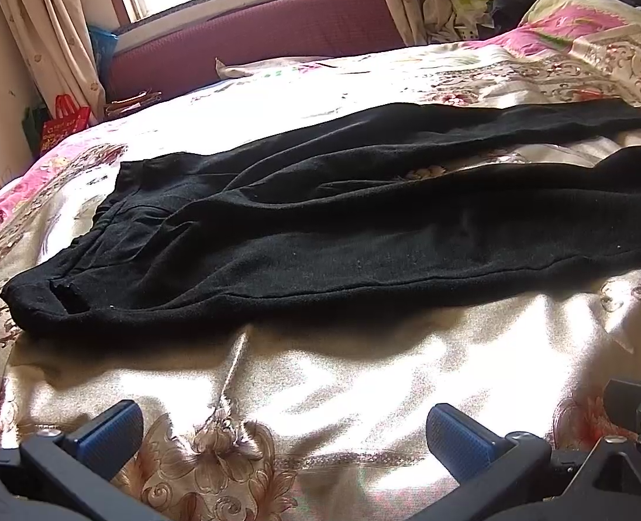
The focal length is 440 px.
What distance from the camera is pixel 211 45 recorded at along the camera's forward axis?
6.811 feet

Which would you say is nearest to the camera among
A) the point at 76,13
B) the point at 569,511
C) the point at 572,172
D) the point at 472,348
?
the point at 569,511

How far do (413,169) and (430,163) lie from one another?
0.061 feet

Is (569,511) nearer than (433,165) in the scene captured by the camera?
Yes

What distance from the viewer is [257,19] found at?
203.1 centimetres

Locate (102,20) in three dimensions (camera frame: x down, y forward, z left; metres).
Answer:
(-1.456, 2.059, 1.230)

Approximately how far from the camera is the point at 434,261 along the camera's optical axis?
0.742 ft

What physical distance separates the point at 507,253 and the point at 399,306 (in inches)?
2.78

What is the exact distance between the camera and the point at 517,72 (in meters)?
0.741

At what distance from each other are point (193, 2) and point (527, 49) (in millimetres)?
1948

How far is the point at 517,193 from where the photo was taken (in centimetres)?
25.8

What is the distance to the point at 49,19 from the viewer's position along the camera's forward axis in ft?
5.949

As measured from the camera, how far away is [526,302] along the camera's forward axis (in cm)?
18.8

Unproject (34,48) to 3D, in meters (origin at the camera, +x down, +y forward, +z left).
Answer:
(-1.270, 1.885, 1.582)

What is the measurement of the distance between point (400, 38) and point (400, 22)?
87 mm

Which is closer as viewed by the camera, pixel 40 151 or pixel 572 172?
pixel 572 172

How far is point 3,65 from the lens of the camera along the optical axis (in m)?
1.909
